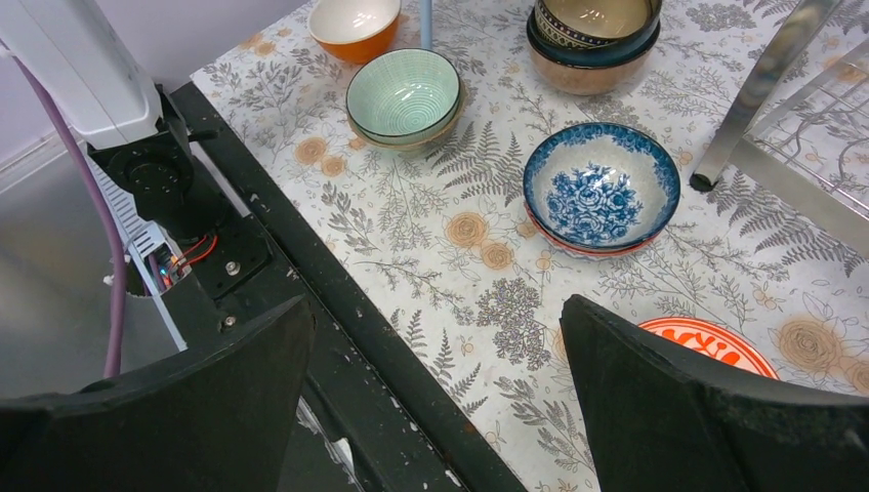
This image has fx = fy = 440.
> How wide is the blue-and-white bowl near 602,185, so I know how far to open the claw in m? A rough figure will do.
0.12
> Tell me how far into the scene the blue-and-white bowl near 602,185 sits, measured from the camera. I need it in m. A rough figure will do.
0.40
